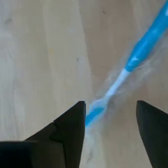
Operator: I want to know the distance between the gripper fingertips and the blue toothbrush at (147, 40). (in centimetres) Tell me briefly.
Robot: Distance from the claw tips to the blue toothbrush at (147, 40) is estimated at 6 centimetres.
